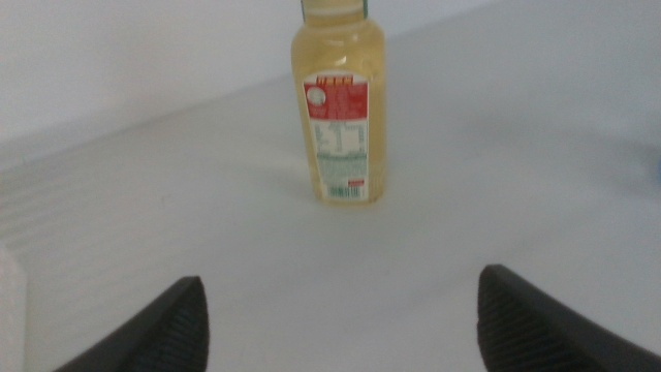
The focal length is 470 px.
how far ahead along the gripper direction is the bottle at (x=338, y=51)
Looks like 20.0cm.
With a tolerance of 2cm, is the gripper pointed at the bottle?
no
